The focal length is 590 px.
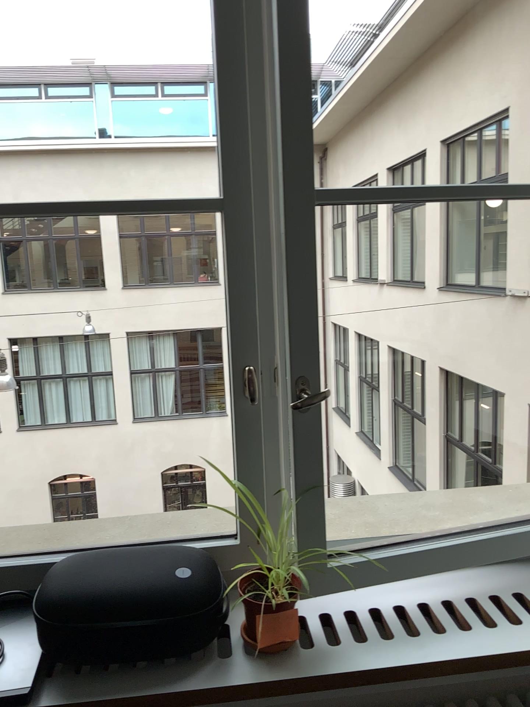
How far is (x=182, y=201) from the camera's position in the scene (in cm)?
117

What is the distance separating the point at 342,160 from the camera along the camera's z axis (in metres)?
3.62

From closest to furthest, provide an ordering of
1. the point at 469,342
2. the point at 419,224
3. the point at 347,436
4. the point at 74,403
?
the point at 469,342 → the point at 347,436 → the point at 419,224 → the point at 74,403

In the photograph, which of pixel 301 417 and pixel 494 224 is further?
pixel 494 224

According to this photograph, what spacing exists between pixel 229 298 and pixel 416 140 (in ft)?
7.31

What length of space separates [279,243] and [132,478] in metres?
1.77

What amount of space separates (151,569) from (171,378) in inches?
64.2

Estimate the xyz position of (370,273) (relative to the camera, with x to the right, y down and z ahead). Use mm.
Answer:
(626, -426, 3459)

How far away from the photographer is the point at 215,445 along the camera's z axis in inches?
106

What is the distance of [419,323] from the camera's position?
9.98 feet

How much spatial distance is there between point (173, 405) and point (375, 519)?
1.37 m

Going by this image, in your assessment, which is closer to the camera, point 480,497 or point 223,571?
point 223,571

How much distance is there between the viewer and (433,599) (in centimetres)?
119

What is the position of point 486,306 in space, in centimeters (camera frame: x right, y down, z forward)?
(80, -14, 211)

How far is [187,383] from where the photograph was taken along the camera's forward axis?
2678 millimetres

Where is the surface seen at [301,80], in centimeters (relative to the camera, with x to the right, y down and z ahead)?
(6, -45, 100)

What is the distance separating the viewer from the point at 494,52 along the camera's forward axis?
7.02ft

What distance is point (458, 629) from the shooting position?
109cm

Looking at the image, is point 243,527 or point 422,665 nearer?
point 422,665

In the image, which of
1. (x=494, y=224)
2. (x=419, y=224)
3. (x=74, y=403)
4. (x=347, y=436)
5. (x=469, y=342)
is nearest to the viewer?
(x=494, y=224)

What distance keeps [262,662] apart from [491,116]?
76.0 inches

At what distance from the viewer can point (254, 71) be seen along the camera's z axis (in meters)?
1.12

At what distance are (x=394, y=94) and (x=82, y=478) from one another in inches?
98.9
